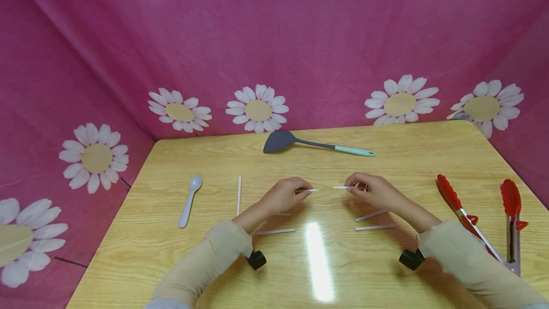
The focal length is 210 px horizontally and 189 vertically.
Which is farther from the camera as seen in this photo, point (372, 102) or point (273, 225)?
point (372, 102)

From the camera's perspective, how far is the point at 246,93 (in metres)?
0.598

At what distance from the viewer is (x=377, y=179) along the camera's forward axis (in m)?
0.409

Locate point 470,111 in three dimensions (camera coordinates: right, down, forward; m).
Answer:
(0.560, -0.135, 0.604)

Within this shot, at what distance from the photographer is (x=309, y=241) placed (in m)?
0.460

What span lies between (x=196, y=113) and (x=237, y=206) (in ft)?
1.049

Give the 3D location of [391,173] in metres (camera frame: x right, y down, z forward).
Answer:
(0.303, 0.051, 0.542)

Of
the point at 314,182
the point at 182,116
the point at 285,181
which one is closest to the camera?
the point at 285,181

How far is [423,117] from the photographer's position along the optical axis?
62.2 centimetres

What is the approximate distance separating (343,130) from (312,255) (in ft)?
1.337

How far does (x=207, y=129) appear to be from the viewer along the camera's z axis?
2.281ft

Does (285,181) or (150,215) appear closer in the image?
(285,181)

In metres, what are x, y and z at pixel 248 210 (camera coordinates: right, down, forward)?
(-0.042, 0.118, 0.408)

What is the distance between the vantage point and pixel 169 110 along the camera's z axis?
61.8cm

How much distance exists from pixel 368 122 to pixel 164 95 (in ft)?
1.942

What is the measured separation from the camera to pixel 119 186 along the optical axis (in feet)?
1.908

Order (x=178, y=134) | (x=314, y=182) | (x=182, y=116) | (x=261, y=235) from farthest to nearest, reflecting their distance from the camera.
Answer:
(x=178, y=134) → (x=182, y=116) → (x=314, y=182) → (x=261, y=235)

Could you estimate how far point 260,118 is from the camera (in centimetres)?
66.4

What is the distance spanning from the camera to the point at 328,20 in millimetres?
453

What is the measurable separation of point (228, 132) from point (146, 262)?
17.29 inches

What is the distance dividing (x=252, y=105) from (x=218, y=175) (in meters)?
0.244

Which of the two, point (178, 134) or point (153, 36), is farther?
point (178, 134)

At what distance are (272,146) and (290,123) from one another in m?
0.099
